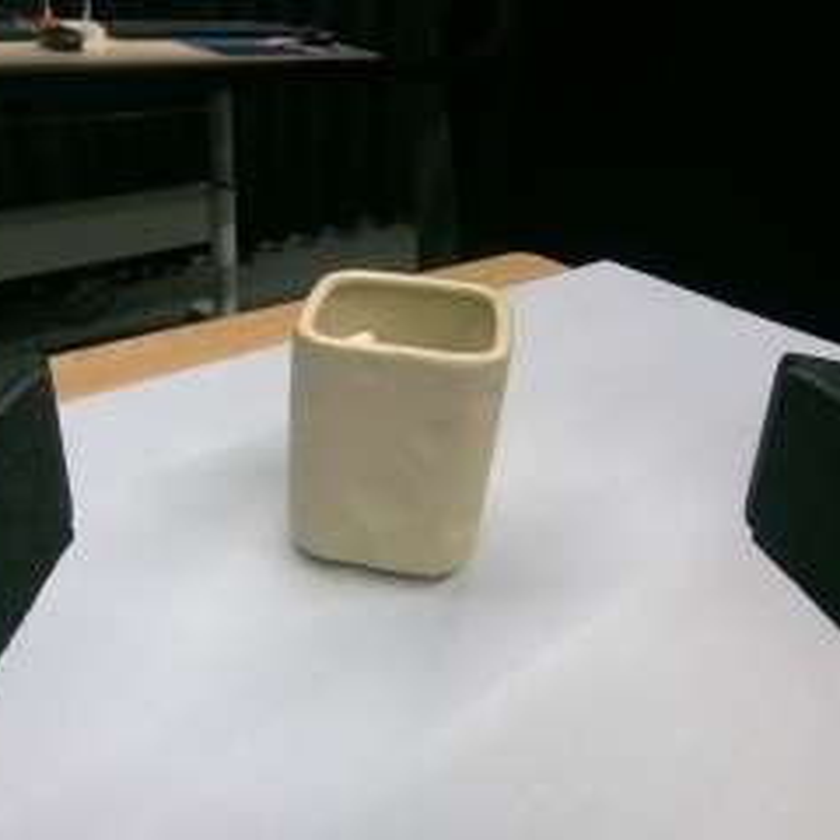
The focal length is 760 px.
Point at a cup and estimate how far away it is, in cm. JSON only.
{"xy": [365, 421], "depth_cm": 28.7}
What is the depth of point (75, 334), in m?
2.016
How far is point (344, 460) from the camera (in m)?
0.298
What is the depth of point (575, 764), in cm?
25.4
